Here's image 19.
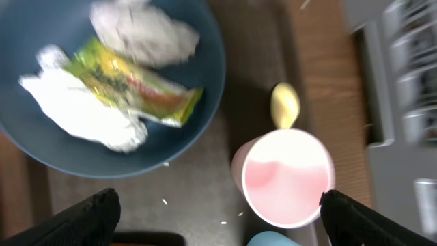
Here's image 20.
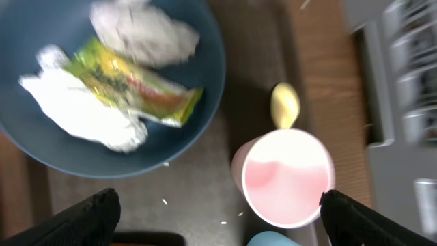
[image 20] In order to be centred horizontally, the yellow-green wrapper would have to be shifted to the right.
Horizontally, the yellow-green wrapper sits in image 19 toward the left.
